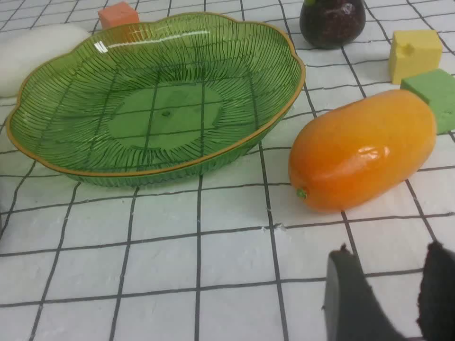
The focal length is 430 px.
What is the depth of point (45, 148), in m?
0.36
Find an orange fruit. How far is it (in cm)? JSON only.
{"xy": [361, 148], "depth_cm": 24.9}
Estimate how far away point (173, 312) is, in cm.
24.6
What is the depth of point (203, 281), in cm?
25.8
